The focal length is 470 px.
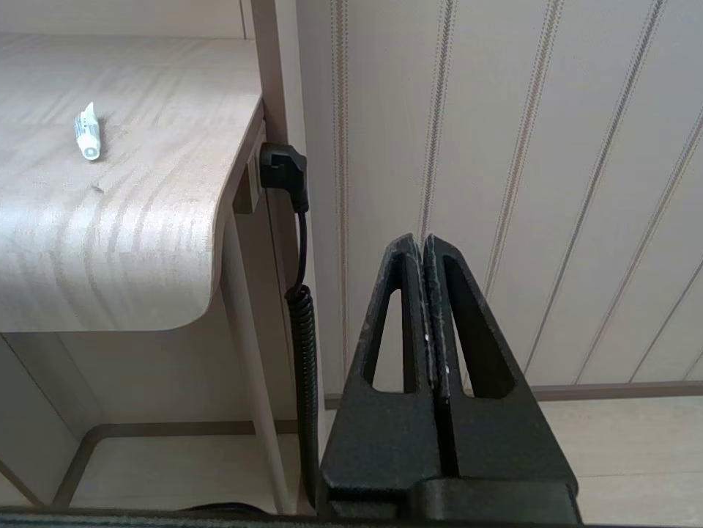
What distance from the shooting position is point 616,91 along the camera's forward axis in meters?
0.584

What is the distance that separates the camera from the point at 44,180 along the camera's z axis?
293 mm

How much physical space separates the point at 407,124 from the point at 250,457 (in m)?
0.738

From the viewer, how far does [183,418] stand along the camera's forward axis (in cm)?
100.7

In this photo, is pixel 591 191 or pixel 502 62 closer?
pixel 502 62

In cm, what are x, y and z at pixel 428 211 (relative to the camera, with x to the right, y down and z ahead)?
(11.7, -7.9, 70.9)

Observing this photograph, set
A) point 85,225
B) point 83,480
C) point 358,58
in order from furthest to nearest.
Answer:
1. point 83,480
2. point 358,58
3. point 85,225

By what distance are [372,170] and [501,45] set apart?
0.745ft

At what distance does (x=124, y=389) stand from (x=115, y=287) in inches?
30.52

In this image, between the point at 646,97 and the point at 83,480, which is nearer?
the point at 646,97

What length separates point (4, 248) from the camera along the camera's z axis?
263mm

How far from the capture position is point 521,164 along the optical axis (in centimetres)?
65.5

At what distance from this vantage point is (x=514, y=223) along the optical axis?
72.3cm

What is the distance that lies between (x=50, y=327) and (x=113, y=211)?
0.260ft

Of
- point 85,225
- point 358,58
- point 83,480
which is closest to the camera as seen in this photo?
point 85,225

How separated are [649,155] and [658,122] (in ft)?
0.163

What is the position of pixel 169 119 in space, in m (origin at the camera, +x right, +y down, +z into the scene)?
(-0.136, -0.108, 0.359)

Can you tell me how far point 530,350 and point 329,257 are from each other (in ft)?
1.539

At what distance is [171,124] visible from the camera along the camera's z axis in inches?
13.87

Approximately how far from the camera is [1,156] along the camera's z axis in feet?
1.033

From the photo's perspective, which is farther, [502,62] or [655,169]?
[655,169]

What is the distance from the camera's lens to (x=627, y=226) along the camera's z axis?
2.385 ft

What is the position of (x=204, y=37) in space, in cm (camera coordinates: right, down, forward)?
(-16.0, -24.8, 52.3)
